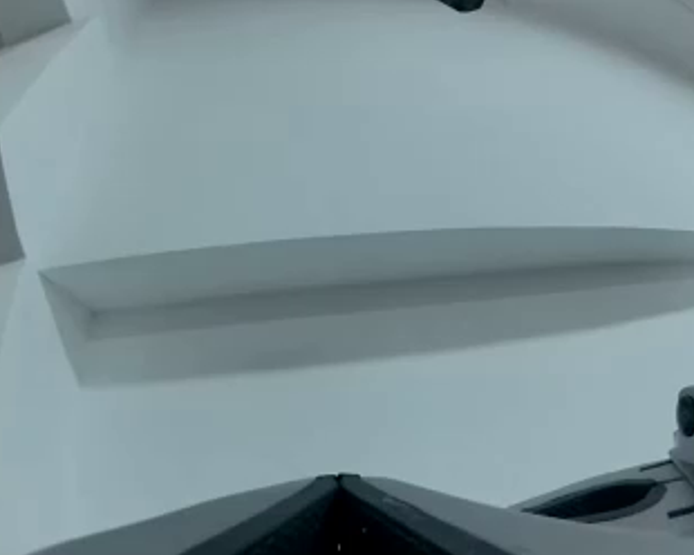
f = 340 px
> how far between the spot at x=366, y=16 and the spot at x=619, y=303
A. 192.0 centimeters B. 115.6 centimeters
B
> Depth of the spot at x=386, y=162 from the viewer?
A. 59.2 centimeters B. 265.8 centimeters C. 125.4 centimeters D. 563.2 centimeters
A
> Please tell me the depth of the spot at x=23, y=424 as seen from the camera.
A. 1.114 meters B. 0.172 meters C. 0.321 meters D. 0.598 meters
C
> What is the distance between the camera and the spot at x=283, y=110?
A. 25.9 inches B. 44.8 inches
A
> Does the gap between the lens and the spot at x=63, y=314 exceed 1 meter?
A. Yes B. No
B
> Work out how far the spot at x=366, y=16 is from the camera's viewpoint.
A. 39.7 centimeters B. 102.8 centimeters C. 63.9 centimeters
B
